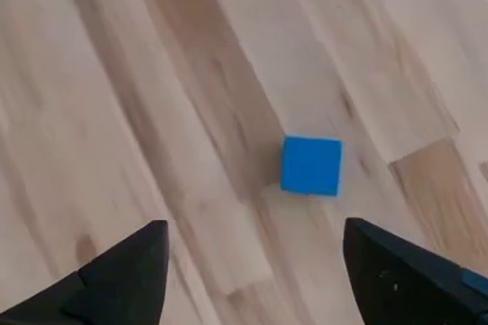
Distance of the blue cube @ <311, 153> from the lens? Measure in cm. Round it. In this image, the depth of the blue cube @ <311, 153> is roughly 21 cm.
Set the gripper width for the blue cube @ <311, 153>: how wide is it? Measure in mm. A grasp on the blue cube @ <311, 153> requires a jaw opening of about 30 mm.
